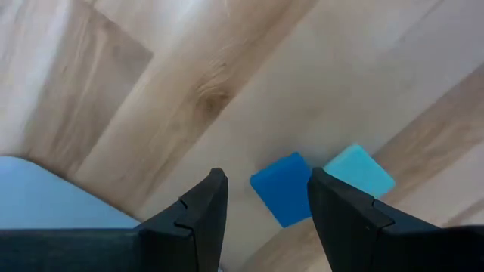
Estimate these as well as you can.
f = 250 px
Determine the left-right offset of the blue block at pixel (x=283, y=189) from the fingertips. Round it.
1 centimetre right

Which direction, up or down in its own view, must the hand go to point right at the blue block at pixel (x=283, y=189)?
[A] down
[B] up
A

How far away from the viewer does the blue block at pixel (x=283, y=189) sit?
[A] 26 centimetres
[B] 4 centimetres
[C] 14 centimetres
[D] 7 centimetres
C

